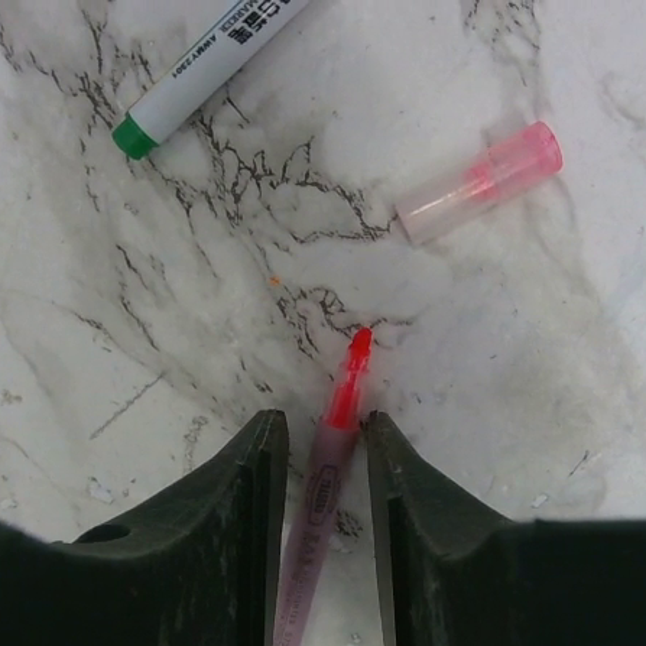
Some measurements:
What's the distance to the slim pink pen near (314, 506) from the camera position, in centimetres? 15.2cm
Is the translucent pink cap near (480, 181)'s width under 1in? yes
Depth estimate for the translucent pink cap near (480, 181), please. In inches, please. 5.5in
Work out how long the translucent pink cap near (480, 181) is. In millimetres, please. 40mm
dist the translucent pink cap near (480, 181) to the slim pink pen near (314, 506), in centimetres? 9.4cm
